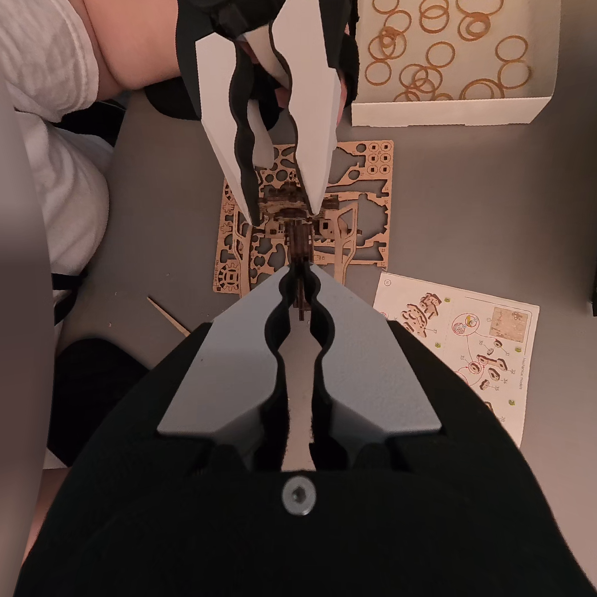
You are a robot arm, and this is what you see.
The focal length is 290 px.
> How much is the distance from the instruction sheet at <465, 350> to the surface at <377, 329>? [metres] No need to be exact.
~0.22 metres
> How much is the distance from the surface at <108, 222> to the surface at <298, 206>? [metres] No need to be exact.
~0.30 metres
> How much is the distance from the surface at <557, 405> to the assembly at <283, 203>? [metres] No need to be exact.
~0.29 metres
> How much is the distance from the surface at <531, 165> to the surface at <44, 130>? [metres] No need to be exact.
~0.45 metres
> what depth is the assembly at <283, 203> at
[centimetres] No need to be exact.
Looks like 16 centimetres.
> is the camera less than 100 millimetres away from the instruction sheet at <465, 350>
No.
